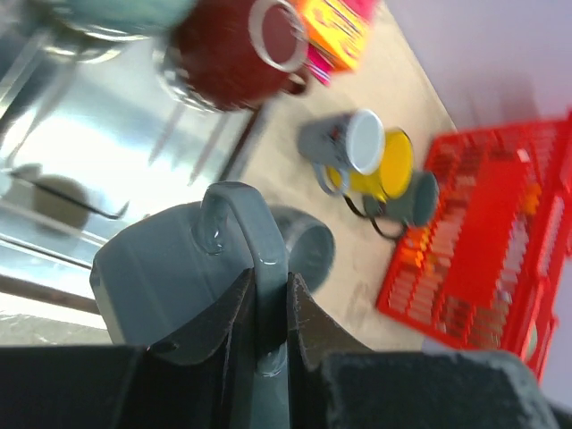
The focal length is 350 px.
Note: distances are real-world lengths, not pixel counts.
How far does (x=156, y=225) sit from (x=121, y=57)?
0.196 meters

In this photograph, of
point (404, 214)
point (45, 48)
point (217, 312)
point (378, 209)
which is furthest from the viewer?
point (404, 214)

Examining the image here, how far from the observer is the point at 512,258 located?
1.700 feet

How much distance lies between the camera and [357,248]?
577mm

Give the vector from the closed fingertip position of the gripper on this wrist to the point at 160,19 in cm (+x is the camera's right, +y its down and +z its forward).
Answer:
(-7.7, -15.3, 7.6)

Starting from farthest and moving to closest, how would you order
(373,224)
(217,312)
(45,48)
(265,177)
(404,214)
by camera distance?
(373,224) → (404,214) → (265,177) → (45,48) → (217,312)

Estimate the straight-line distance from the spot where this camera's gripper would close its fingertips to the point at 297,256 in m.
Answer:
0.257

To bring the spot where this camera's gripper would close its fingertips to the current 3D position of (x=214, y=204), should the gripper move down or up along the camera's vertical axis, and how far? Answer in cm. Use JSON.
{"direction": "up", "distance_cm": 3.0}

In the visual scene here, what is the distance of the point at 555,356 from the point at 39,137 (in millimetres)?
957

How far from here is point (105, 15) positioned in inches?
8.13

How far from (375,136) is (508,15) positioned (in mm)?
284

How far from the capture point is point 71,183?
26.6cm

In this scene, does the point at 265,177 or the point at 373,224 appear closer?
the point at 265,177

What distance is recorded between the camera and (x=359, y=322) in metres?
0.621

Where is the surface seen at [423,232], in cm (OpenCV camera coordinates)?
(24.0, 2.8, 63.5)

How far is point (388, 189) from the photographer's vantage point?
1.528 feet

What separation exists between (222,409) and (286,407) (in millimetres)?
64

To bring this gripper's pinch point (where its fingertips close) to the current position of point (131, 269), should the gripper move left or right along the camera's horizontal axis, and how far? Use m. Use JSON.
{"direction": "left", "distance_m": 0.061}

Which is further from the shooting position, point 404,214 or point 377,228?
point 377,228

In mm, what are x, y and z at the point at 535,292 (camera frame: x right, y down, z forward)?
(335, 103, 473)

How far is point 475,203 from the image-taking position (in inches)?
23.29

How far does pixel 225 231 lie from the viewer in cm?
15.3

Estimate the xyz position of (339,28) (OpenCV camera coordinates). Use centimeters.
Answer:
(5.5, -21.8, 39.8)

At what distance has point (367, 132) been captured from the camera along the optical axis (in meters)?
0.401

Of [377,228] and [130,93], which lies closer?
[130,93]

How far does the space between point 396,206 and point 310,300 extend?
17.40 inches

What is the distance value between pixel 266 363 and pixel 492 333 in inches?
19.42
